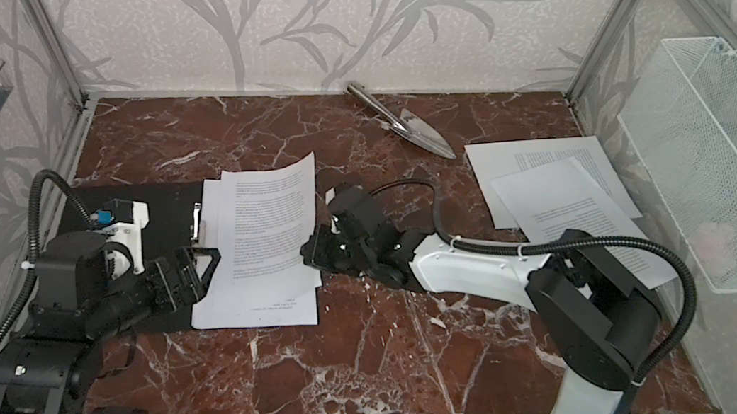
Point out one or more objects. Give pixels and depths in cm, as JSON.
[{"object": "silver metal trowel", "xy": [404, 122], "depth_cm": 117.6}, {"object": "aluminium frame post", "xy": [64, 66], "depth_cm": 117.4}]
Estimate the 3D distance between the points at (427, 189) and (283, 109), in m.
0.378
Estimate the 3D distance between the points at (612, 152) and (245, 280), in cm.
84.3
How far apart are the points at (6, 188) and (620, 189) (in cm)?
122.8
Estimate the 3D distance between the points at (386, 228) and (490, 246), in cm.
17.5
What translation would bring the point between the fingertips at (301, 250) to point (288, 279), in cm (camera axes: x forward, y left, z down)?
2.7, 2.3, 5.9
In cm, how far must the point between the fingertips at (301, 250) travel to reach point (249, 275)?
11.1
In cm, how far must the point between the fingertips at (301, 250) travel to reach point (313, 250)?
11.1
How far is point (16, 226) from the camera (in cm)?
103.1
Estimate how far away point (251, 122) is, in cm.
119.2
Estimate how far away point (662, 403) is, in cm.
81.9
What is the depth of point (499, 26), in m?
1.148
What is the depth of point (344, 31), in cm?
115.1
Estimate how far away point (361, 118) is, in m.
1.200
